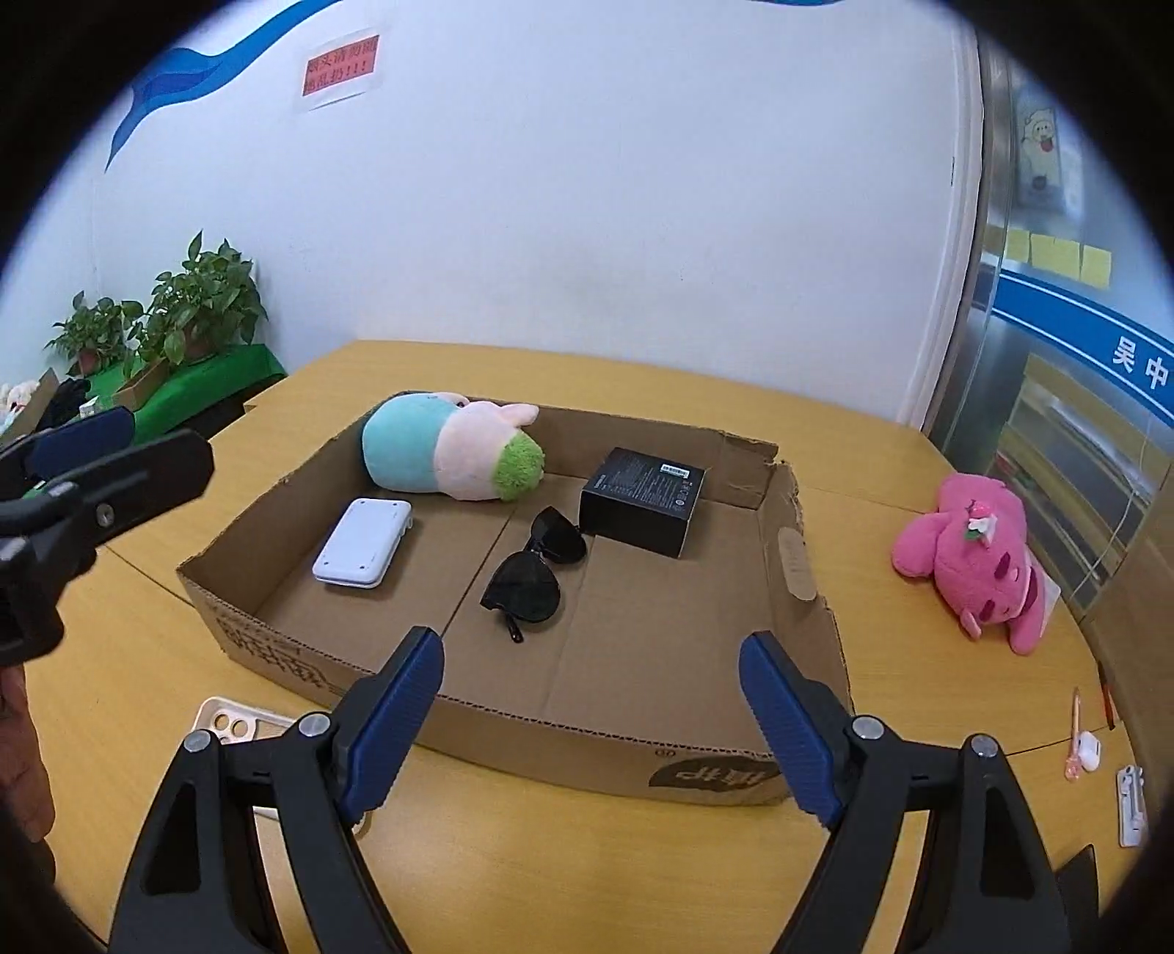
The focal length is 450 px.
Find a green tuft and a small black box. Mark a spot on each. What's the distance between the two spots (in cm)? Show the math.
Green tuft: at (519, 465), depth ≈ 41.2 cm
Small black box: at (637, 498), depth ≈ 40.7 cm
Difference in the image plane ≈ 11.2 cm
Depth difference = 41.2 - 40.7 = 0.5 cm
Distance = sqrt(difference in the image plane^2 + depth difference^2) = sqrt(11.2^2 + 0.5^2) = 11.2 cm
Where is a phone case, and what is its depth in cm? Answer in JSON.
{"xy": [356, 555], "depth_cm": 34.0}
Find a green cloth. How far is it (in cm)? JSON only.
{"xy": [218, 385], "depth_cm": 86.0}
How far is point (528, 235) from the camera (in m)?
0.786
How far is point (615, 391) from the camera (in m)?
0.767
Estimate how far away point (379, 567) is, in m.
0.336
